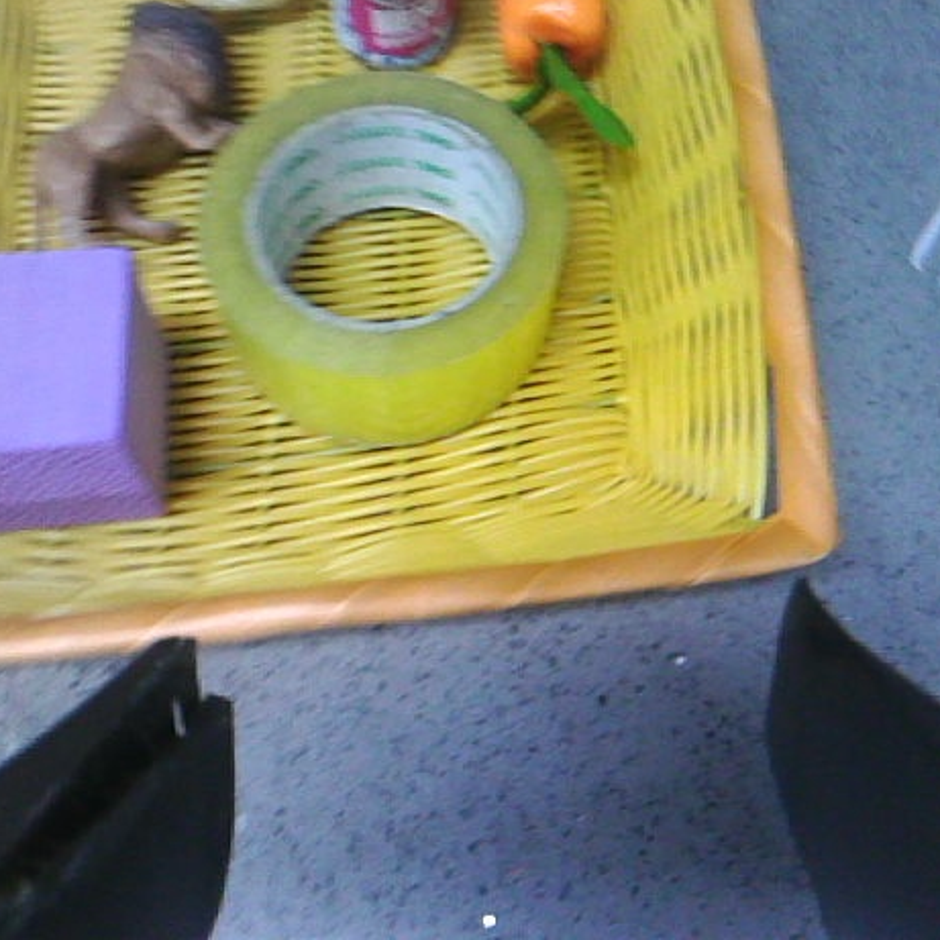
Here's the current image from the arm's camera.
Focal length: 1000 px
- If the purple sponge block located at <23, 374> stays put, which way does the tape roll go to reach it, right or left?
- Left.
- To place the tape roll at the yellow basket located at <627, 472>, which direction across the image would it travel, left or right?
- Right.
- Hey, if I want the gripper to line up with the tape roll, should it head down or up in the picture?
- Up.
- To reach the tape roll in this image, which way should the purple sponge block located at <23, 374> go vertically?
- Up.
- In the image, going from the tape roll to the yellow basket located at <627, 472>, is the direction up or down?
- Down.
